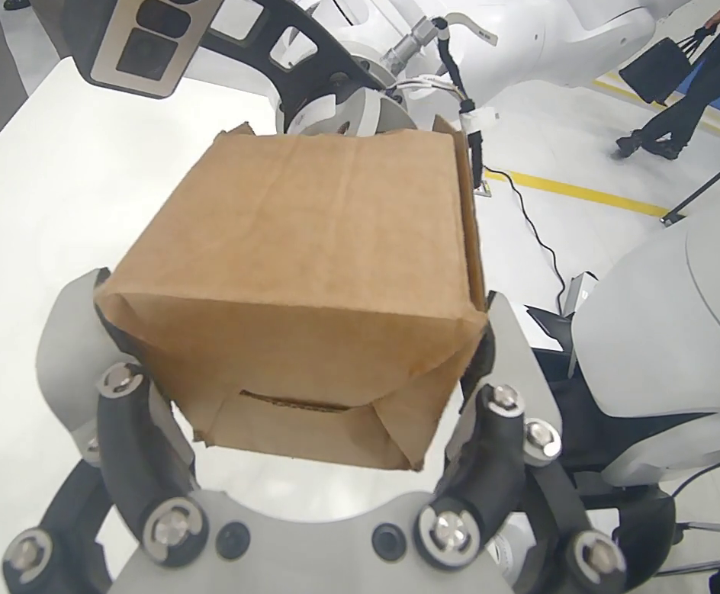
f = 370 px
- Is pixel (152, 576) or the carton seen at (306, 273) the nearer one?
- pixel (152, 576)
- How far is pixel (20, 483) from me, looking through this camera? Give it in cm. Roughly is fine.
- 24cm
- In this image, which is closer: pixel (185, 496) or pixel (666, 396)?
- pixel (185, 496)
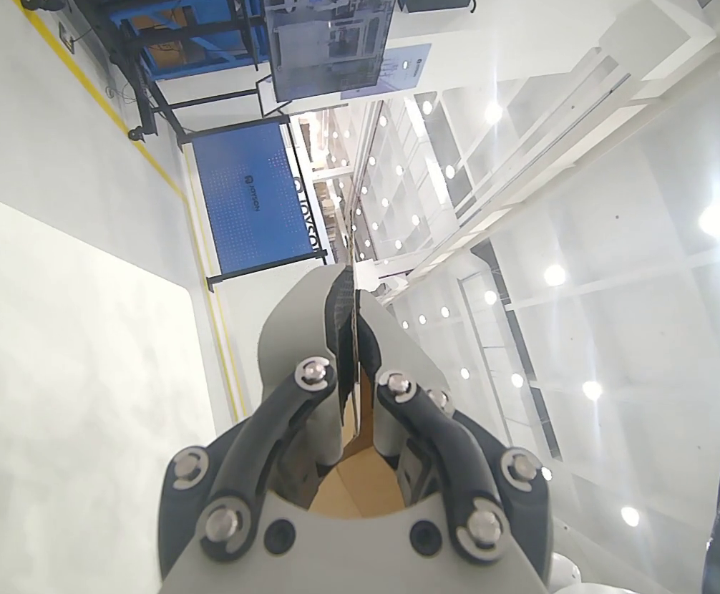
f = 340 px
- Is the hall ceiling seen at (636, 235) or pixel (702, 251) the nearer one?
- pixel (702, 251)
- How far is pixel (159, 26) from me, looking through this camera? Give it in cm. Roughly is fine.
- 215cm
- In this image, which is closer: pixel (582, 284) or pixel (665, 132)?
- pixel (665, 132)
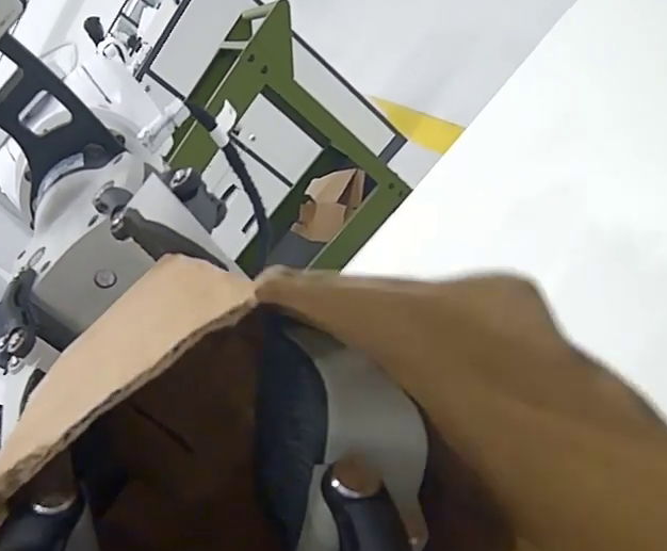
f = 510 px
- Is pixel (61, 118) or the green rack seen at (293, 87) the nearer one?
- pixel (61, 118)
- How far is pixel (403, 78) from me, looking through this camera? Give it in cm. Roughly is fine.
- 186cm
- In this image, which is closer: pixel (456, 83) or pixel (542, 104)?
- pixel (542, 104)
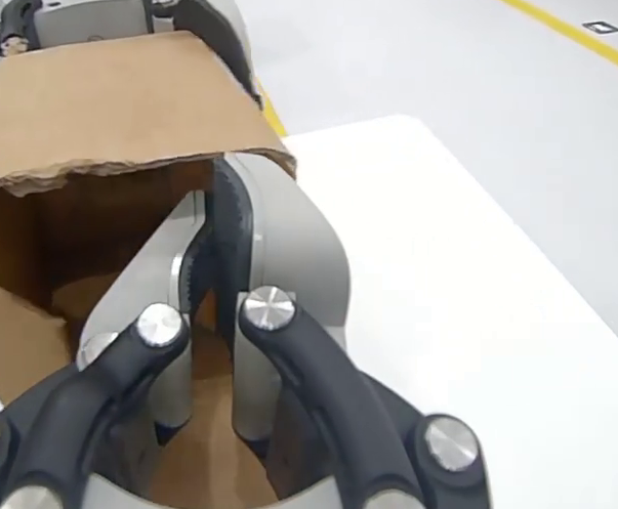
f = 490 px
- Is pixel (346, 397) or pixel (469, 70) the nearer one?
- pixel (346, 397)
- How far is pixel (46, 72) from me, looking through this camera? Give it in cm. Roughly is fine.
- 13cm
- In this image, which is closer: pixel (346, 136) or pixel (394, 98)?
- pixel (346, 136)
